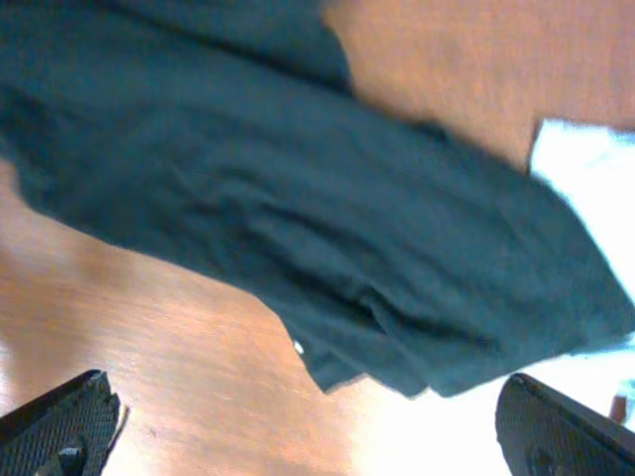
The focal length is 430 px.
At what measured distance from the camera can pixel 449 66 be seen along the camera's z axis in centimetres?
31.2

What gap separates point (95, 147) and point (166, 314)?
15.2cm

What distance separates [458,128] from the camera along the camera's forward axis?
12.44 inches

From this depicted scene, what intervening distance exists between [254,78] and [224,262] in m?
0.15

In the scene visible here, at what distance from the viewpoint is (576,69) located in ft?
0.99

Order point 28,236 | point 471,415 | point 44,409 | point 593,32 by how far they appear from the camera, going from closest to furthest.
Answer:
point 44,409 → point 593,32 → point 471,415 → point 28,236

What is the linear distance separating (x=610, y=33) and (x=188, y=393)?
0.42 metres

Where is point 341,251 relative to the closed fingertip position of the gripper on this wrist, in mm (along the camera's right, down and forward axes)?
(22, -24, 240)

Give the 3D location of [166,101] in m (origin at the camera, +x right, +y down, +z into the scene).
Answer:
(-0.122, -0.111, 0.342)

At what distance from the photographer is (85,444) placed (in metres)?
0.08

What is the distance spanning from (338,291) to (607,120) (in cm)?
22.7

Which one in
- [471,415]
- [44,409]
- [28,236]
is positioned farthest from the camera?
[28,236]

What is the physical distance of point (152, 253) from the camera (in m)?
0.35

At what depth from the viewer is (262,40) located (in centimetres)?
32.6

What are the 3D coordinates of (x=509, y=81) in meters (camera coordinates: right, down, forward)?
(0.137, -0.112, 0.308)

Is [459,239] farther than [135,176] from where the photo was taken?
No

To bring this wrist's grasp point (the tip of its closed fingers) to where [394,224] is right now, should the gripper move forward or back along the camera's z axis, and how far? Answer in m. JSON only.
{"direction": "forward", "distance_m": 0.234}

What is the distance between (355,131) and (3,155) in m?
0.30

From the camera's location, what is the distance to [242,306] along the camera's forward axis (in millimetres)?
352

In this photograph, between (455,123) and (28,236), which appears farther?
(28,236)

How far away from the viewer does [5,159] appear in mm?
364

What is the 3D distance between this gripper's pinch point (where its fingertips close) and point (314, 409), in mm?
279

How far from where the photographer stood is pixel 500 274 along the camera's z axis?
321 mm

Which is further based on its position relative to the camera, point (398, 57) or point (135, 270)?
point (135, 270)

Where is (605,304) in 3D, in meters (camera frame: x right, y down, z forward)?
(0.205, 0.048, 0.309)

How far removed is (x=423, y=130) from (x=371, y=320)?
0.15 meters

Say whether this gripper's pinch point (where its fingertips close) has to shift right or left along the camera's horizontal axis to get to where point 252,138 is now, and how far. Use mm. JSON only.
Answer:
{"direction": "left", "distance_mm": 49}
